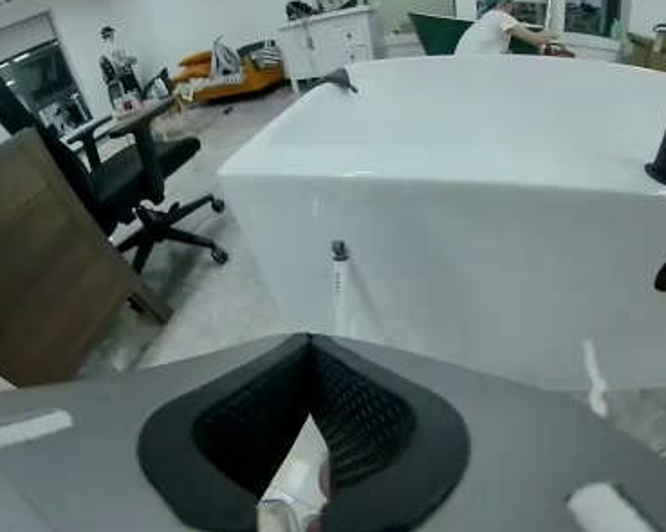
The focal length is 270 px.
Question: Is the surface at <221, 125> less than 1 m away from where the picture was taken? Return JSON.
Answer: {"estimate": false}

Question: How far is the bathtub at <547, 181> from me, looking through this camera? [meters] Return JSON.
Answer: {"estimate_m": 0.22}

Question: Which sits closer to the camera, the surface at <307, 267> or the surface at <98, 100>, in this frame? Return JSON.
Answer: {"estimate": "surface at <307, 267>"}

